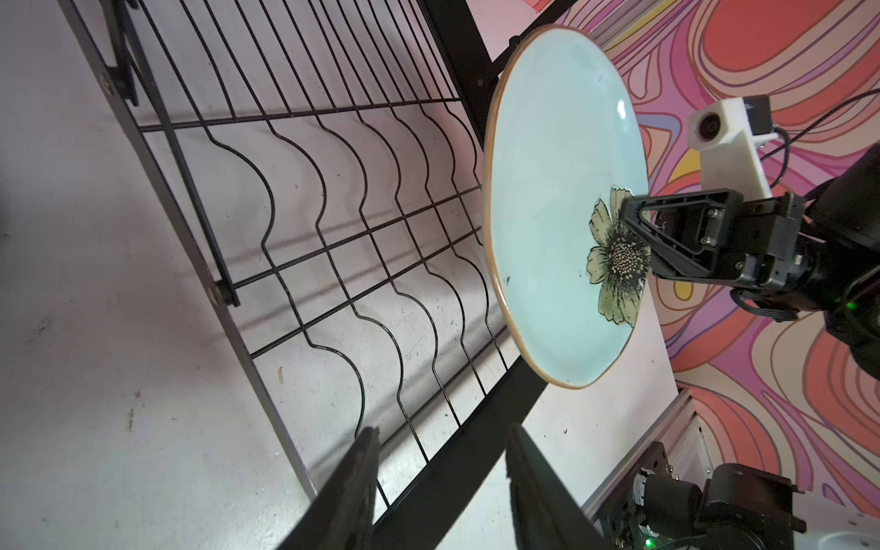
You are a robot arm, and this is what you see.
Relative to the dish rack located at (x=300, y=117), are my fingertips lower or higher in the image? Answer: Lower
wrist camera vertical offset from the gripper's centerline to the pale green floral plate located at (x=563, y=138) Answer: Up: 71 mm
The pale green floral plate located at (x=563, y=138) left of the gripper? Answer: Nope
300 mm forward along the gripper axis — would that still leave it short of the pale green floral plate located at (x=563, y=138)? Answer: Nope
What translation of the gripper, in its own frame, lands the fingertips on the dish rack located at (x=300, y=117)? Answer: Left: 102 mm, up: 80 mm and forward: 190 mm
